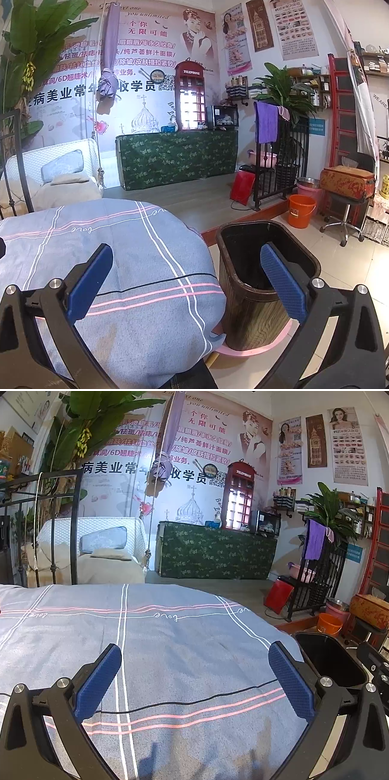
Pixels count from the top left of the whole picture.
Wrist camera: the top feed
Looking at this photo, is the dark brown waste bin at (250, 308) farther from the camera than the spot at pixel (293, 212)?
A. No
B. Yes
A.
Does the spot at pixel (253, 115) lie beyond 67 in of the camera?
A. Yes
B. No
A.
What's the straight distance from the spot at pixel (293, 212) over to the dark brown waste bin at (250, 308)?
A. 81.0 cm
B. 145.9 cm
B.
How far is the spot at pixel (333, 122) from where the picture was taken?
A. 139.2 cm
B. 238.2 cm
A.
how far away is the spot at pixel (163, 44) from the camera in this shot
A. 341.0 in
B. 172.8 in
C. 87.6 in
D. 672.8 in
C.
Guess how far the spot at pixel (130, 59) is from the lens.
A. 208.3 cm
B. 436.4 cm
A.
